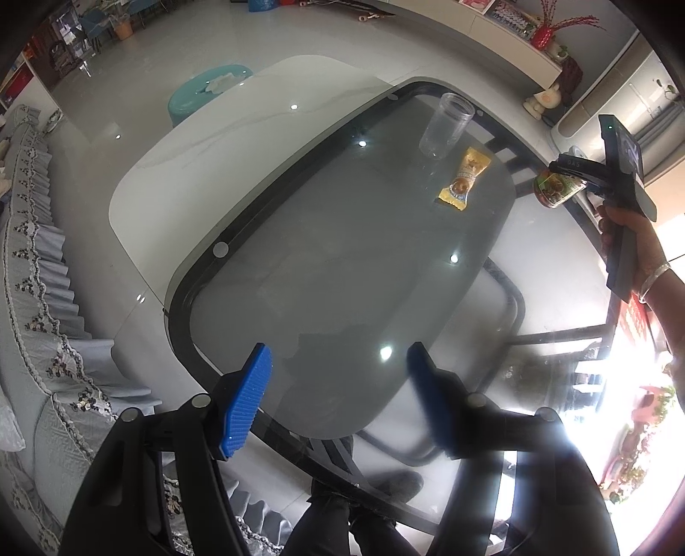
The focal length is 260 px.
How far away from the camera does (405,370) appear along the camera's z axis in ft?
1.03

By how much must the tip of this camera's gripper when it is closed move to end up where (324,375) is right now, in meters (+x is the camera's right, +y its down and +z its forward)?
(-0.017, 0.074, 0.173)

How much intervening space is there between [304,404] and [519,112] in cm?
189.1

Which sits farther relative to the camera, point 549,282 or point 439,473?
point 439,473

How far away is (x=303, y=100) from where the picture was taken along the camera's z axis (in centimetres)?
40.5

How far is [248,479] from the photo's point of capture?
58.5 cm

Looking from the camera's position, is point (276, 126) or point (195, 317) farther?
point (276, 126)

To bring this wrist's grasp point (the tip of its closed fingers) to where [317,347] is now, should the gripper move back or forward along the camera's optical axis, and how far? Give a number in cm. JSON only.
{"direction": "forward", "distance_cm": 18.0}

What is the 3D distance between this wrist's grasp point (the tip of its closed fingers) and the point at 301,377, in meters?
0.19

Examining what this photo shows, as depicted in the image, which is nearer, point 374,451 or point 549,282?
point 549,282

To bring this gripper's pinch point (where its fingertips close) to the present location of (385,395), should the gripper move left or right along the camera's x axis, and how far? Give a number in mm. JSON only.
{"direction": "right", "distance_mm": 59}

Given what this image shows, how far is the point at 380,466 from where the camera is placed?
0.63 m

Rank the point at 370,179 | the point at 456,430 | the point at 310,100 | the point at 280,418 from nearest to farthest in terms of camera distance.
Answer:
the point at 456,430 → the point at 280,418 → the point at 370,179 → the point at 310,100

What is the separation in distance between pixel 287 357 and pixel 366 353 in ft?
0.31

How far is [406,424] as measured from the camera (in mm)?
668

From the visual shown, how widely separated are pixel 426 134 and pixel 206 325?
0.39m

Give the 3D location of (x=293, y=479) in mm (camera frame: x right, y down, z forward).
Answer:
(-130, 564, 602)

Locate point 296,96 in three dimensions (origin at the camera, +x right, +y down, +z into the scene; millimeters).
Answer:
(-81, -365, 408)

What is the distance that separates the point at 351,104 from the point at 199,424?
20.42 inches

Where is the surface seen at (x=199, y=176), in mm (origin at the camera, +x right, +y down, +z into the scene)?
(-222, -174, 354)

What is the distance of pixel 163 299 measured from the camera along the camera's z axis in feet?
1.00

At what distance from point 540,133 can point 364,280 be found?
170.8 centimetres

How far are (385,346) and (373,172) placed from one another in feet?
0.83

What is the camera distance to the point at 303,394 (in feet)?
0.97

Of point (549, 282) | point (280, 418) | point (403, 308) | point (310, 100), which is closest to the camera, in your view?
point (280, 418)

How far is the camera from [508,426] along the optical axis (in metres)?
0.06

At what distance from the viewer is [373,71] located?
103.0 cm
